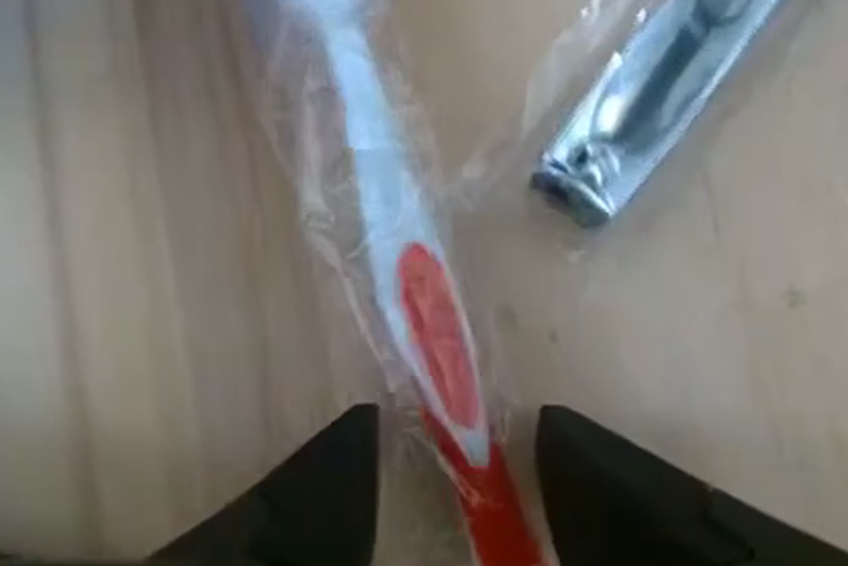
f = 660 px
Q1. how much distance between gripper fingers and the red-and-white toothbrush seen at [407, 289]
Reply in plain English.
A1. Straight-line range from the fingertips to the red-and-white toothbrush seen at [407, 289]: 2.7 cm.

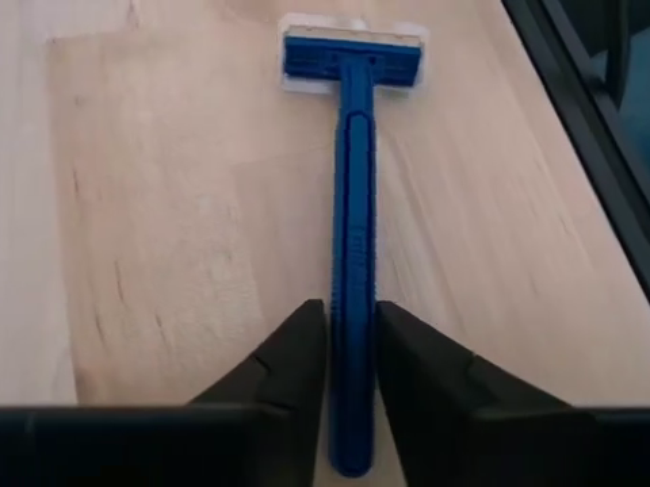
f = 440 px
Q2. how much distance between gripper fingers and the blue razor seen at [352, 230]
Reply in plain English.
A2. Straight-line range from the fingertips to the blue razor seen at [352, 230]: 2.4 cm.

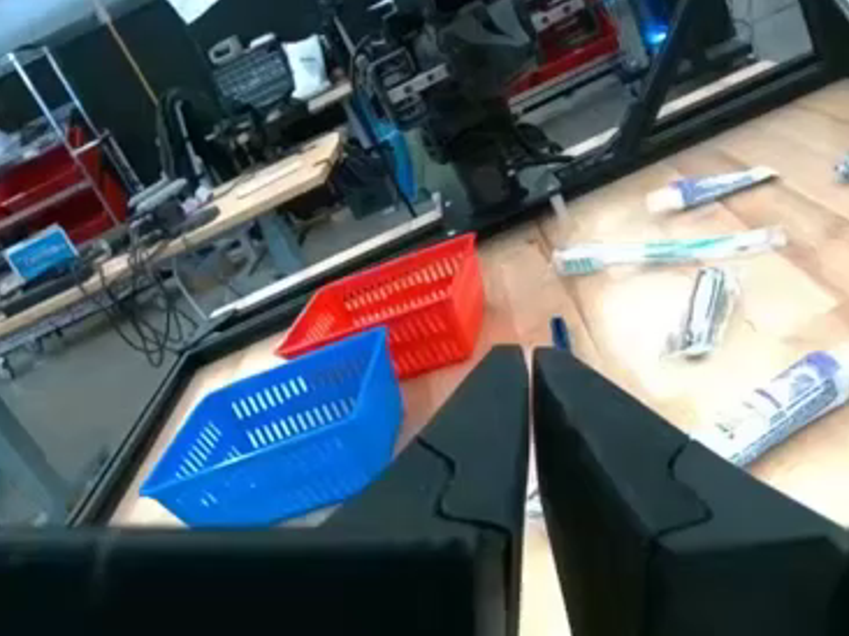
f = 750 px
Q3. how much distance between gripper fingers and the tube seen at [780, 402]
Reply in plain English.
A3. Straight-line range from the fingertips to the tube seen at [780, 402]: 26.9 cm.

